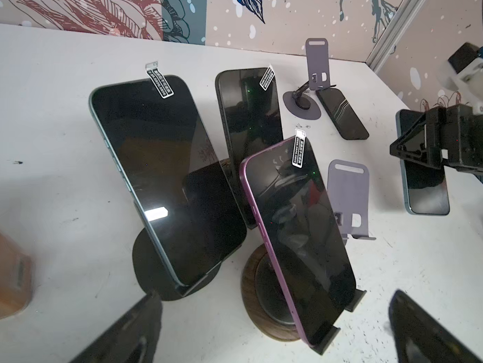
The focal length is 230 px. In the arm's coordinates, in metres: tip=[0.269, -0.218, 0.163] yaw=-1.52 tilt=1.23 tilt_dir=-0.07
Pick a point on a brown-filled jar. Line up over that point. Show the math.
Brown-filled jar: at (3, 287)
Spot straight below the gripper: (214, 353)
Gap right in the picture ≈ -0.148 m
Gap up in the picture ≈ 0.026 m
Picture right, in the arm's axes = (cos(yaw), sin(yaw)) = (cos(-1.52), sin(-1.52)) = (0.051, -0.999)
Picture up, in the arm's axes = (-sin(yaw), cos(yaw)) = (0.999, 0.051)
Move = gap right × picture right + gap up × picture up = -0.148 × (0.051, -0.999) + 0.026 × (0.999, 0.051) = (0.018, 0.149) m
New position = tip + move = (0.269, -0.218) + (0.018, 0.149) = (0.287, -0.069) m
Distance to move = √(0.018² + 0.149²) = 0.150 m
Already lined up (within 0.02 m)? 0.150 ≥ 0.02, so no
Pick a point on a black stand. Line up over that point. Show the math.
Black stand: at (154, 277)
Spot straight below the gripper: (214, 353)
Gap right in the picture ≈ -0.064 m
Gap up in the picture ≈ 0.051 m
Picture right, in the arm's axes = (cos(yaw), sin(yaw)) = (cos(-1.52), sin(-1.52)) = (0.051, -0.999)
Picture up, in the arm's axes = (-sin(yaw), cos(yaw)) = (0.999, 0.051)
Move = gap right × picture right + gap up × picture up = -0.064 × (0.051, -0.999) + 0.051 × (0.999, 0.051) = (0.048, 0.067) m
New position = tip + move = (0.269, -0.218) + (0.048, 0.067) = (0.317, -0.151) m
Distance to move = √(0.048² + 0.067²) = 0.082 m
Already lined up (within 0.02 m)? 0.082 ≥ 0.02, so no
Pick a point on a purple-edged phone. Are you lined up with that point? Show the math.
Purple-edged phone: at (285, 190)
Spot straight below the gripper: (214, 353)
Gap right in the picture ≈ 0.023 m
Gap up in the picture ≈ 0.082 m
Picture right, in the arm's axes = (cos(yaw), sin(yaw)) = (cos(-1.52), sin(-1.52)) = (0.051, -0.999)
Picture up, in the arm's axes = (-sin(yaw), cos(yaw)) = (0.999, 0.051)
Move = gap right × picture right + gap up × picture up = 0.023 × (0.051, -0.999) + 0.082 × (0.999, 0.051) = (0.083, -0.019) m
New position = tip + move = (0.269, -0.218) + (0.083, -0.019) = (0.352, -0.237) m
Distance to move = √(0.083² + (-0.019)²) = 0.085 m
Lined up (within 0.02 m)? 0.085 ≥ 0.02, so no
